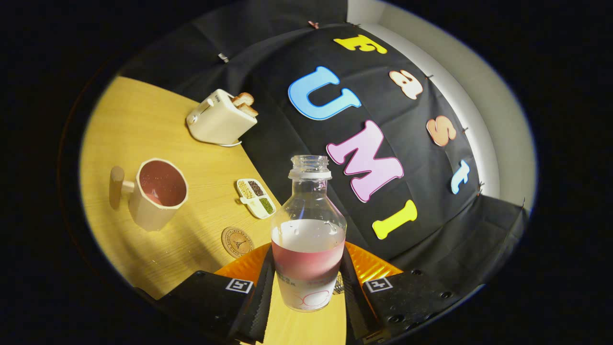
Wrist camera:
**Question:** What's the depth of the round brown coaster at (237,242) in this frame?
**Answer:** Maybe 295 mm.

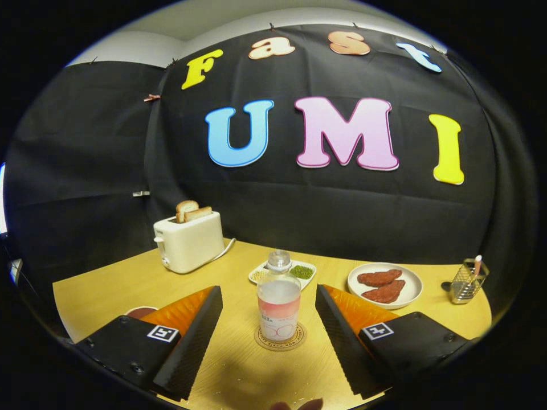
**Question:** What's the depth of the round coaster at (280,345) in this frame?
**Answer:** Maybe 206 mm.

